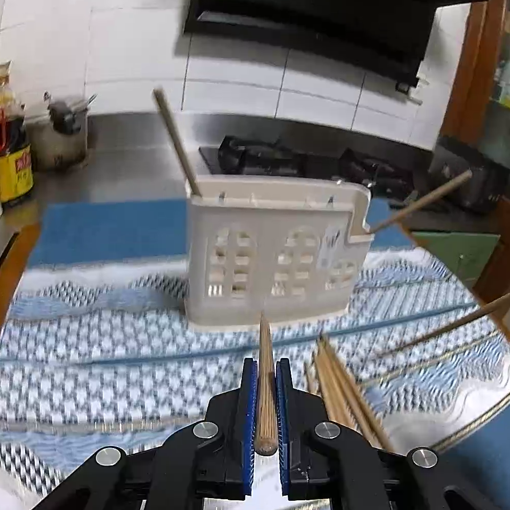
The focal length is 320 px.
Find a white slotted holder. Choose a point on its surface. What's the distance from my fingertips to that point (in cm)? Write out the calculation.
Where the fingertips would meet: at (267, 370), depth ≈ 13.1 cm
White slotted holder: at (275, 259), depth ≈ 28.7 cm
Ahead = object depth - fingertip depth = 28.7 - 13.1 = 15.6 cm
Right of the fingertips ≈ 0.7 cm
Down from the fingertips ≈ -6.0 cm
Distance = √(ahead² + right² + down²) = √(15.6² + 0.7² + (-6.0)²) = 16.7 cm
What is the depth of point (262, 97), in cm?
93.4
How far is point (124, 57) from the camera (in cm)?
69.2
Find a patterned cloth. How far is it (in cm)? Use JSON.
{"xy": [101, 351], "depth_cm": 27.3}
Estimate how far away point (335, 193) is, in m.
0.334
